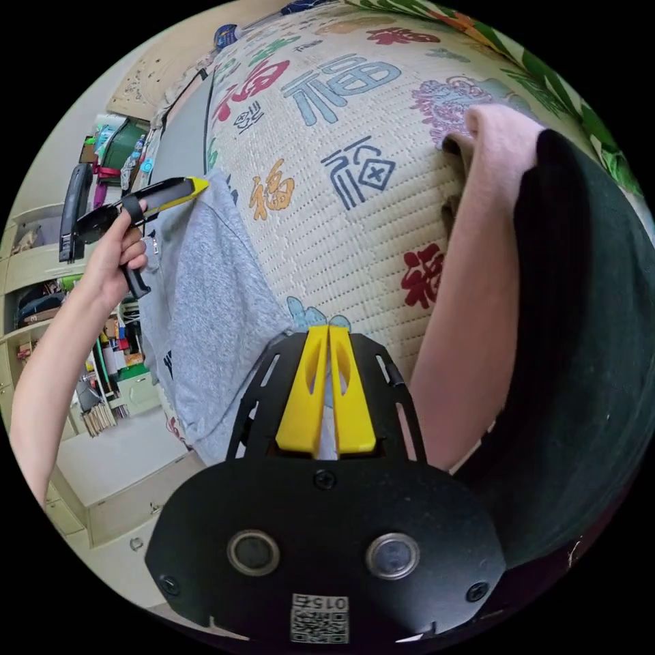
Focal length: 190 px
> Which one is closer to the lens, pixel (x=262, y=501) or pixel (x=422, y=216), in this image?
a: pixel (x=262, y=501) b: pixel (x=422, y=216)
a
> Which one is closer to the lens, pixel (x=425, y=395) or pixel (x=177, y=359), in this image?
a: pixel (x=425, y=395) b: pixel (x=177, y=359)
a
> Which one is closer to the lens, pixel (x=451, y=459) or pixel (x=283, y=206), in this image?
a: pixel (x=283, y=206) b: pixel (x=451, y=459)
b
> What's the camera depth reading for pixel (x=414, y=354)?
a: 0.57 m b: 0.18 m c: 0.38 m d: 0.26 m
b
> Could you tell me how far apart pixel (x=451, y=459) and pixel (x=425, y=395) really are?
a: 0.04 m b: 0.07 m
b
